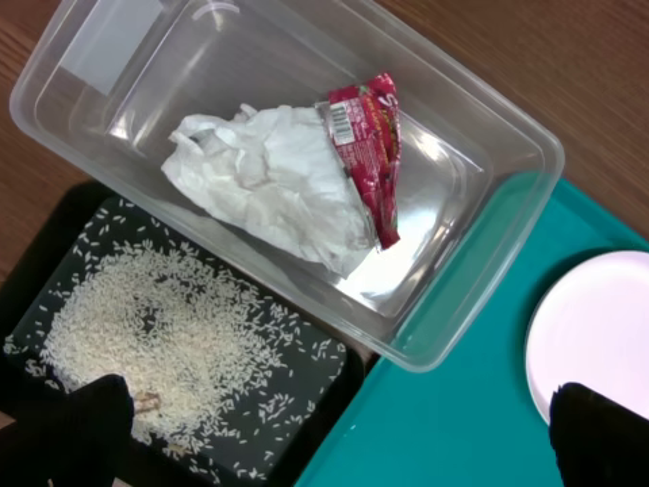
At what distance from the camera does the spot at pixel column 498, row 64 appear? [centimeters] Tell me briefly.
Close to 38.8cm.
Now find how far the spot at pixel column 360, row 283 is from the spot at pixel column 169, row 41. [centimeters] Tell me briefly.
Approximately 25.7cm.
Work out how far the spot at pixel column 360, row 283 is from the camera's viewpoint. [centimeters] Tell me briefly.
About 38.5cm.
